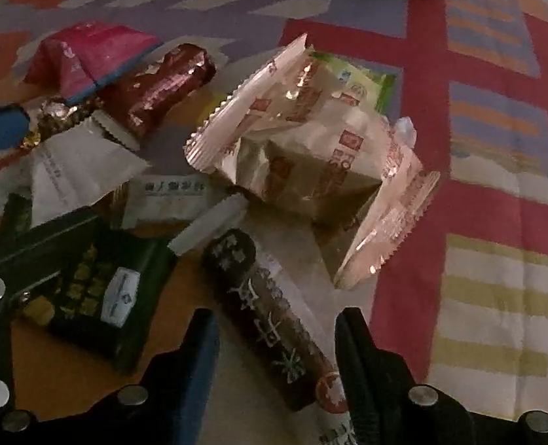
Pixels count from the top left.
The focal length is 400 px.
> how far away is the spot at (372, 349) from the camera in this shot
about 95 mm
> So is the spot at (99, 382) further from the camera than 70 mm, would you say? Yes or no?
yes
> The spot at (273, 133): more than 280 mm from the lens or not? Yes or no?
no
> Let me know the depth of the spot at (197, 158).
about 124 mm
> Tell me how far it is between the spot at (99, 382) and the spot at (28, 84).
about 176 mm
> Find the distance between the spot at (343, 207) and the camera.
about 127 mm
